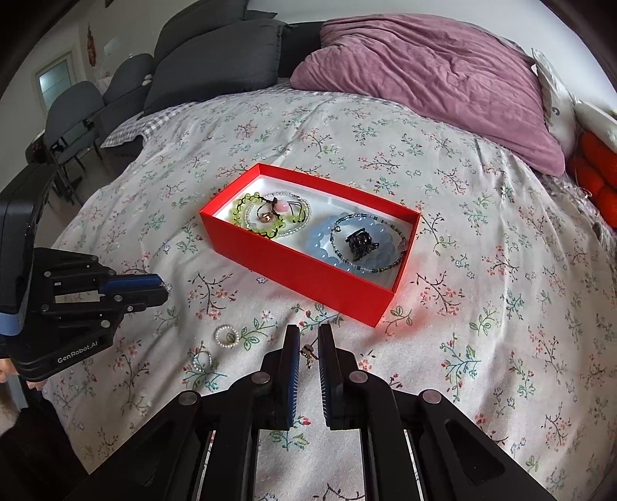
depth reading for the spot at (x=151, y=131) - 0.57 m
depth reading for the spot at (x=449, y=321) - 0.18 m
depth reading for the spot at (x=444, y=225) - 0.25 m
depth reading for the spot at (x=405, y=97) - 0.44 m
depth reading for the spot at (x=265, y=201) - 0.22 m
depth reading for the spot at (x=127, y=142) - 0.63 m
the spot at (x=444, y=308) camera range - 0.19 m
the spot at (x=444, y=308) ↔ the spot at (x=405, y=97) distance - 0.54 m
